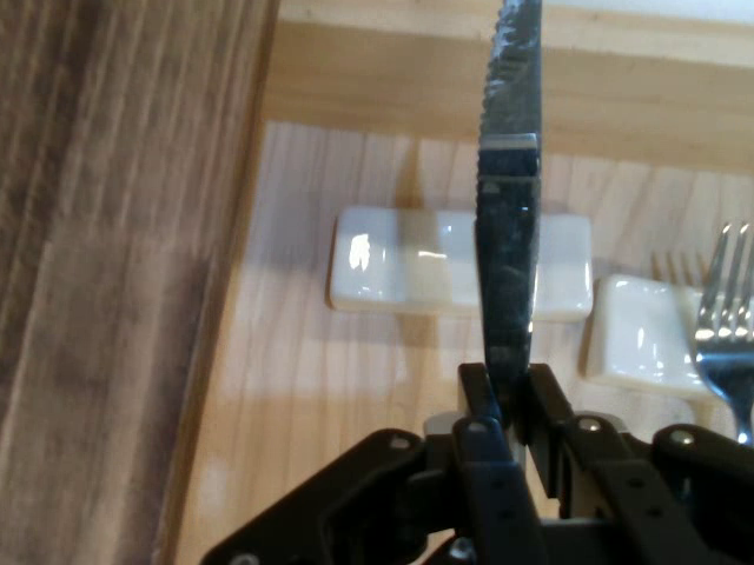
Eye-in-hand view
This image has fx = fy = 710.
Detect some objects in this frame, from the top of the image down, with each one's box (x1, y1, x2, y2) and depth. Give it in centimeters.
light wooden tray: [178, 0, 754, 564], 28.4 cm
white ceramic cutlery rest: [330, 206, 593, 321], 29.0 cm
silver fork: [695, 224, 754, 446], 27.4 cm

